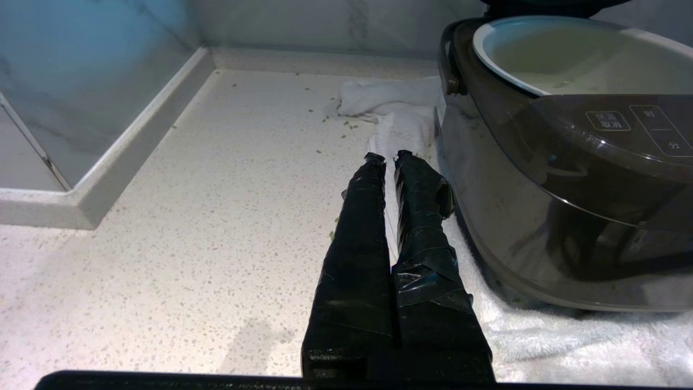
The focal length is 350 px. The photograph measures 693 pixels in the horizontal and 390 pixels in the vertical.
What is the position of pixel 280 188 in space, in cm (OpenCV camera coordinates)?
(-8.3, -1.5, 43.7)

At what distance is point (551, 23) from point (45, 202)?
23.61 inches

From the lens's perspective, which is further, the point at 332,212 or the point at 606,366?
the point at 332,212

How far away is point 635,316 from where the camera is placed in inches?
12.12

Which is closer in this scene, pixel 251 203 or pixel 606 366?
pixel 606 366

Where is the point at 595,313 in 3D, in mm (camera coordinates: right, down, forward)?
(216, 98, 305)

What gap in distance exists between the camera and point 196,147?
1.596 ft

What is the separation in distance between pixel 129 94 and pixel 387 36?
421 millimetres

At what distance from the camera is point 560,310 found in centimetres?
30.7

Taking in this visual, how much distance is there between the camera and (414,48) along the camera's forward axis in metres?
0.629

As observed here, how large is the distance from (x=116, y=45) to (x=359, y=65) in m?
0.379

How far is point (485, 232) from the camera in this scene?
299mm

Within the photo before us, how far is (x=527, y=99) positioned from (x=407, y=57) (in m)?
0.397

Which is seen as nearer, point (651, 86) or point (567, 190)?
point (567, 190)

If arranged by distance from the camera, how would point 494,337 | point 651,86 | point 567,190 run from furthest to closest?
point 651,86 > point 494,337 > point 567,190

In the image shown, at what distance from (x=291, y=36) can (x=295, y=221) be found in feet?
1.305

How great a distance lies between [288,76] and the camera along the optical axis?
2.120 feet

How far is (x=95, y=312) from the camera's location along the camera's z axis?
0.319m

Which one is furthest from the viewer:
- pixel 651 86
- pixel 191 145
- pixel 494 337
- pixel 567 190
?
pixel 191 145

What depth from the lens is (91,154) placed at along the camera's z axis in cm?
39.0

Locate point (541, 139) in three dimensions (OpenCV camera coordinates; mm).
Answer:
(122, -38, 221)

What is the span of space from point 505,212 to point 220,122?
1.409 feet

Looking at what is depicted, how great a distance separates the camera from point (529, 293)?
0.938ft
